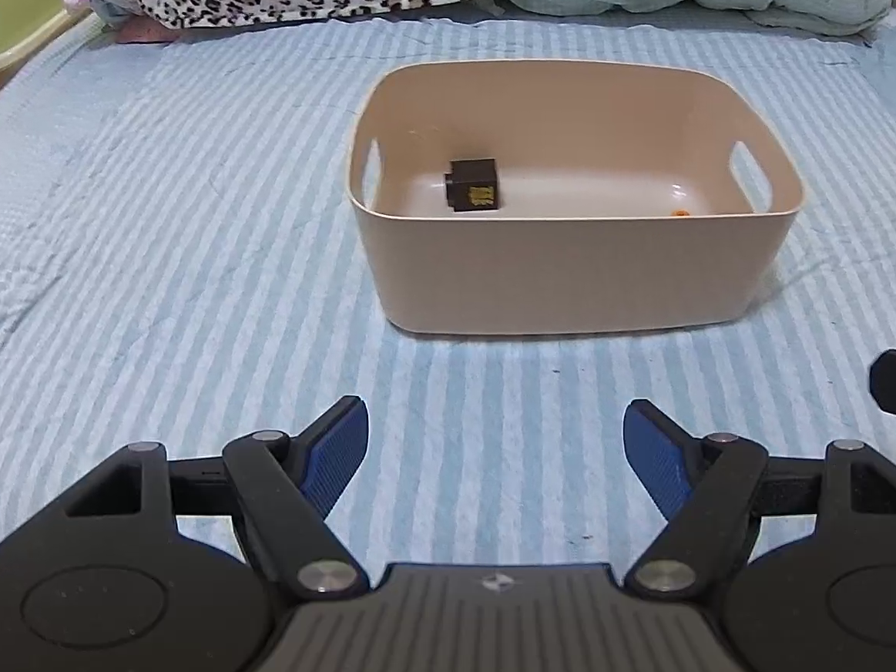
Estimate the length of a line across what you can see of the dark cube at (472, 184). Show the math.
Actual size ≈ 4.4 cm
Endpoints: (445, 186), (498, 184)
Apparent size = √((498 − 445)² + (186 − 184)²) = 53 px
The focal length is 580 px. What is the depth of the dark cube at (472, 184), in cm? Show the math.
Distance from the camera = focal length × actual size ÷ apparent size = 580 × 4.4 ÷ 53 = 48.2 cm
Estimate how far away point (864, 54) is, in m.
0.75
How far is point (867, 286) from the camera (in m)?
0.42
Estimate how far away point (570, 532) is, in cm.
29.6
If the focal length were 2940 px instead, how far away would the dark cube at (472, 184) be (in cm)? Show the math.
Distance from the camera = focal length × actual size ÷ apparent size = 2940 × 4.4 ÷ 53 = 244.1 cm
